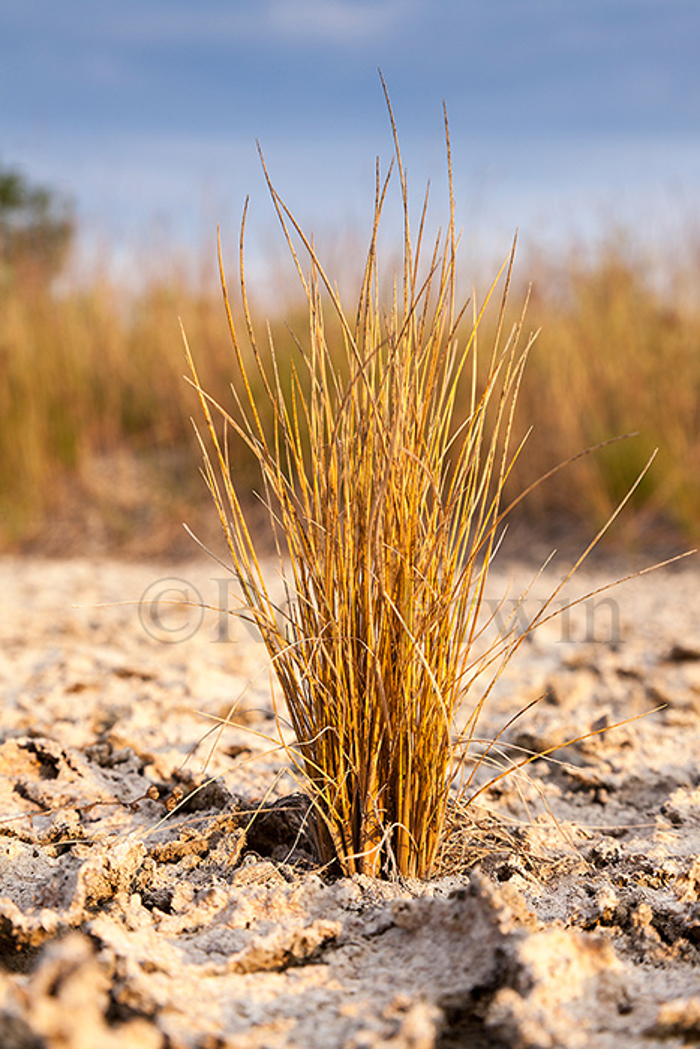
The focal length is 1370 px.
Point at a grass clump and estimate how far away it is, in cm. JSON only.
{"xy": [376, 535], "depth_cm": 71.9}
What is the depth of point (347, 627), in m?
0.748
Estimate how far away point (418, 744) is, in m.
0.755
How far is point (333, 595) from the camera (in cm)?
75.2
